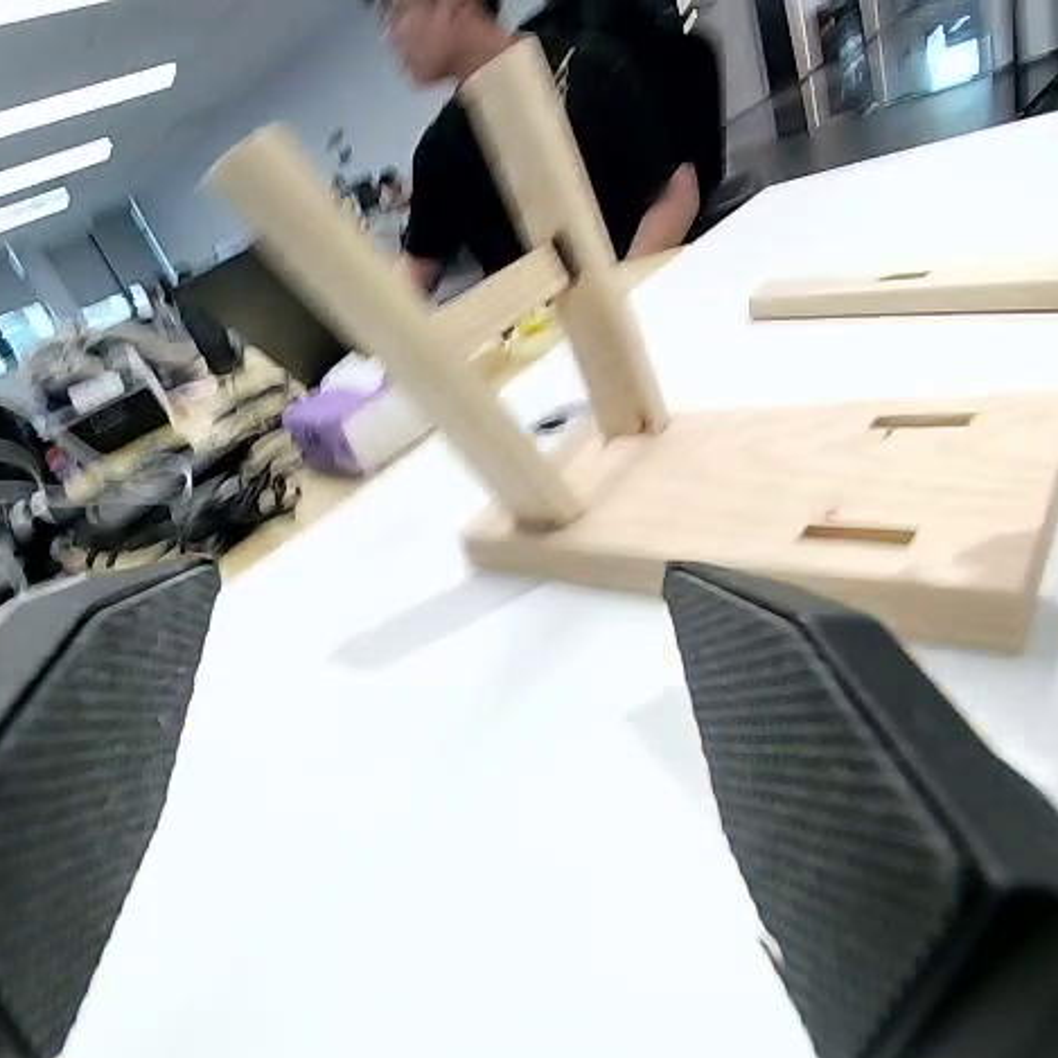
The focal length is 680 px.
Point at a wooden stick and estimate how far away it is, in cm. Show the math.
Location: (515, 107)
Edge pixels: (497, 59), (636, 434)
Apparent size = sqrt((636 - 497)^2 + (434 - 59)^2) = 400 px
Actual size: about 19.7 cm
Depth = focal length * actual size / apparent size = 680 * 19.7 / 400 = 33.5 cm
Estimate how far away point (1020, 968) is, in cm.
4.6
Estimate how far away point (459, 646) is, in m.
0.34
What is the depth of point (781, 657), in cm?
6.9
